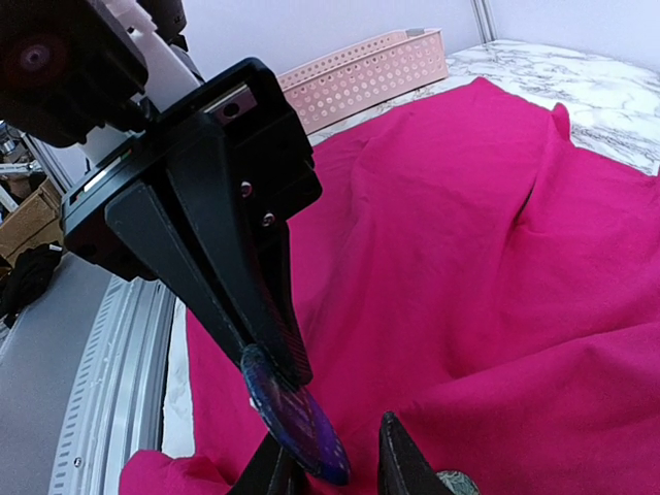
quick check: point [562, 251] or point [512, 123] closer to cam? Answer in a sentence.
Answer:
Out of point [562, 251] and point [512, 123], closest to the camera is point [562, 251].
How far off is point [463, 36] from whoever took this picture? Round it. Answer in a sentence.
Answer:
From the look of it, point [463, 36] is 0.68m from the camera.
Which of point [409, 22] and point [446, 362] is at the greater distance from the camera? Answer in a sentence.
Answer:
Measured from the camera, the farther of point [409, 22] and point [446, 362] is point [409, 22].
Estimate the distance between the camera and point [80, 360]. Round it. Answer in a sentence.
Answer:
In this image, the depth of point [80, 360] is roughly 0.33m.
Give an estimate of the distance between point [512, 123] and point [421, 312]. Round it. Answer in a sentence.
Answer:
The estimated distance from point [421, 312] to point [512, 123] is 0.25m.
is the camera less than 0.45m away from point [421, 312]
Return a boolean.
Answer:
True
